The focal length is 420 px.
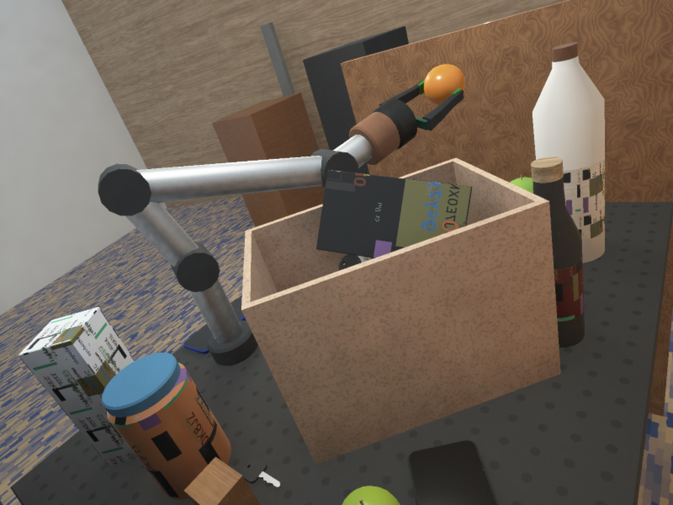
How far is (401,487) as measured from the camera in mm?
423

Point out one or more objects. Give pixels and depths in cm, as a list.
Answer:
- jar [165, 421]: 43.4 cm
- key [257, 472]: 48.4 cm
- box [82, 374]: 49.3 cm

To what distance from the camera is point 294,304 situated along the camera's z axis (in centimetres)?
38.6

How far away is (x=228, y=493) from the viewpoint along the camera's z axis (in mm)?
400

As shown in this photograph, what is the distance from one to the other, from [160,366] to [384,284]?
26.4 centimetres

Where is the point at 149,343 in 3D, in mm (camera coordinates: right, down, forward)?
(-955, 466, 2145)

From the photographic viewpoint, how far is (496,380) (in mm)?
472

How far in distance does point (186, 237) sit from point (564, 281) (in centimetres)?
49.4

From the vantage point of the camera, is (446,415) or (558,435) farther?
(446,415)

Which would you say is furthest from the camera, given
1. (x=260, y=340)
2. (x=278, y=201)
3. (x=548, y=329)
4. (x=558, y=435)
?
(x=278, y=201)

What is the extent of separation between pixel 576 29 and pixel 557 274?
0.56 metres

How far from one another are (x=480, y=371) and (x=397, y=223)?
187 mm

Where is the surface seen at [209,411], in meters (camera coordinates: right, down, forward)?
(-0.150, 0.187, 0.494)

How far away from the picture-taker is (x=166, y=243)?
1.929 ft

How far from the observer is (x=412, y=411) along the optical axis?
0.47 m

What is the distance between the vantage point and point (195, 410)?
46.5 centimetres

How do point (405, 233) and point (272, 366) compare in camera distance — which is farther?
point (405, 233)

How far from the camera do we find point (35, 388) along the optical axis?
208.5 centimetres
